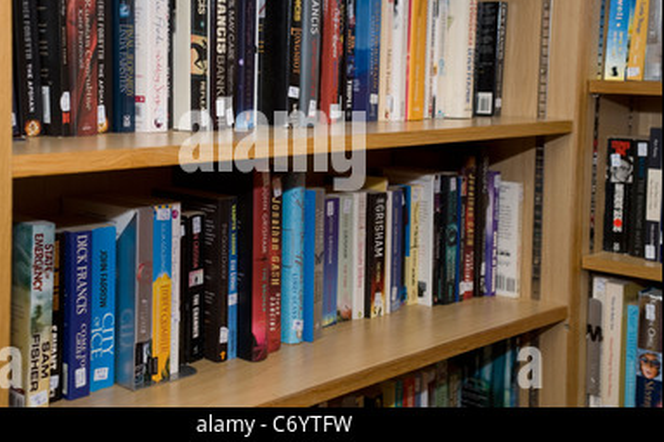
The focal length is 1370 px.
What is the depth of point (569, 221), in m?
2.17
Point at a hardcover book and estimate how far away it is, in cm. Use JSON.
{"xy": [51, 28], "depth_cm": 161.8}
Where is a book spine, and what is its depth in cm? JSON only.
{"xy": [311, 26], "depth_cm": 185.3}
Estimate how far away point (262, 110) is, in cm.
183.7
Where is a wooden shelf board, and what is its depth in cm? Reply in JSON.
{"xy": [252, 144], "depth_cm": 168.4}
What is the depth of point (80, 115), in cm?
167.1
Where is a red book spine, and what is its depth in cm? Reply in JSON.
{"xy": [82, 35], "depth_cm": 165.1}
